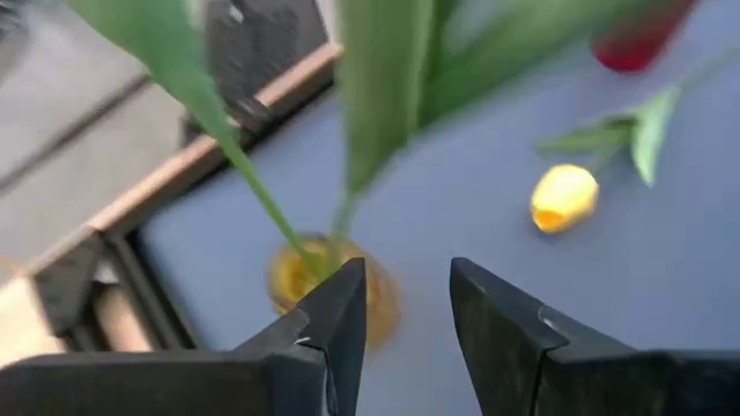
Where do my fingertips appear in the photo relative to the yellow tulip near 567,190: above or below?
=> below
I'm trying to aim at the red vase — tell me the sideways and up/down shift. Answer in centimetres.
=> right by 18.4, up by 7.9
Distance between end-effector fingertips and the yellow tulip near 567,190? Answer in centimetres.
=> 18.5
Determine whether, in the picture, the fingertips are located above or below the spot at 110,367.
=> above
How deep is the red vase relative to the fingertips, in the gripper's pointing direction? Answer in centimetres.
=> 21.2
